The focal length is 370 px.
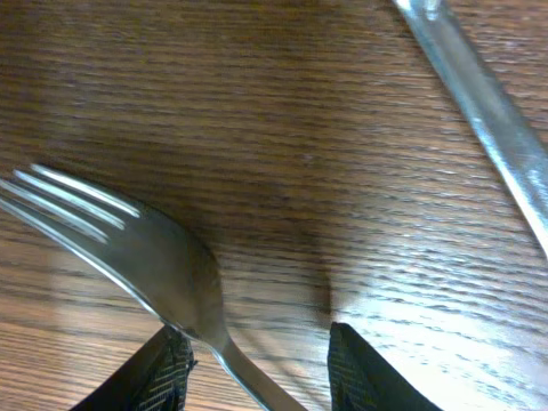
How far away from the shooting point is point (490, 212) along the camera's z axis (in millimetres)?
96

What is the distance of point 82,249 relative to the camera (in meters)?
0.094

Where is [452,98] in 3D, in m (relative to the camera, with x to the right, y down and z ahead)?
(0.042, -0.025, 0.089)

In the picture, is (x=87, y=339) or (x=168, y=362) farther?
(x=87, y=339)

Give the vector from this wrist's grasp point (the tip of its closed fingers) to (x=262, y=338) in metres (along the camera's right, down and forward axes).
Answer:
(0.002, 0.005, 0.015)

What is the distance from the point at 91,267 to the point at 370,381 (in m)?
0.085

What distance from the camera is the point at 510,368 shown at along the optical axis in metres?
0.106

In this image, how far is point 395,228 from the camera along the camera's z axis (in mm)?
99

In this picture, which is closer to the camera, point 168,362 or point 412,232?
point 168,362

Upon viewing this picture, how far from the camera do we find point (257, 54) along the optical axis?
9.1 centimetres

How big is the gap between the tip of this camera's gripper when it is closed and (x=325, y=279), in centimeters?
2.6

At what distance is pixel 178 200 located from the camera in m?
0.101

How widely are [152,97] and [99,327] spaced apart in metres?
0.073

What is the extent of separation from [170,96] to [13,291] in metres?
0.082

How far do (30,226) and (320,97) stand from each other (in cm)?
9.2

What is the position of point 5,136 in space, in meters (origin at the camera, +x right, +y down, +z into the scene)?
(-0.077, -0.020, 0.101)

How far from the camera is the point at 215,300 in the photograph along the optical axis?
0.338ft

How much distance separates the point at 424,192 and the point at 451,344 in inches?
1.75

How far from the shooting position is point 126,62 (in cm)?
9.3

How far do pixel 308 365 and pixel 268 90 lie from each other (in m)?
0.079

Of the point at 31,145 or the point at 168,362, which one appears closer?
the point at 168,362

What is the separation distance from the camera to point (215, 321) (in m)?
0.103

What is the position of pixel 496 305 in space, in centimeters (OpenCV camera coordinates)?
(5.9, 2.7, 10.1)

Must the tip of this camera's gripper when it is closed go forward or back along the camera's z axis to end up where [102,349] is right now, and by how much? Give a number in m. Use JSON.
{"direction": "forward", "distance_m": 0.021}

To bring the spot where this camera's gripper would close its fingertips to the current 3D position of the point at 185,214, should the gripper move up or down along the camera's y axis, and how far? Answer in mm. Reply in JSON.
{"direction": "up", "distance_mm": 32}
